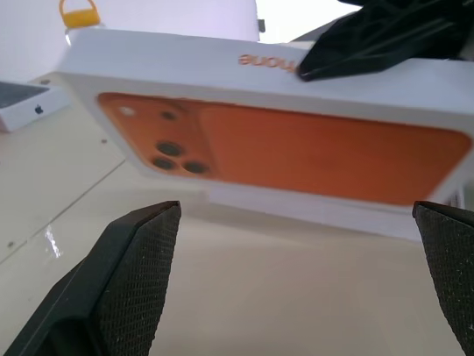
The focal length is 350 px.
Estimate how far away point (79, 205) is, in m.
0.279
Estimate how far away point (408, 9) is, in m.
0.128
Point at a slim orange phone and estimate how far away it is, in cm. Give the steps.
Pixel: (214, 145)
Opposite edges: (119, 130), (451, 170)
Span in pixels = sqrt((451 - 119)**2 + (170 - 130)**2) = 334 px
Actual span ~ 17.1 cm
Distance = focal length * actual span / span in pixels = 350 * 17.1 / 334 = 17.9 cm
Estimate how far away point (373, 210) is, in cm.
21.4
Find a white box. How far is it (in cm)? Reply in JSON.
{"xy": [371, 128], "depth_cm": 14.0}
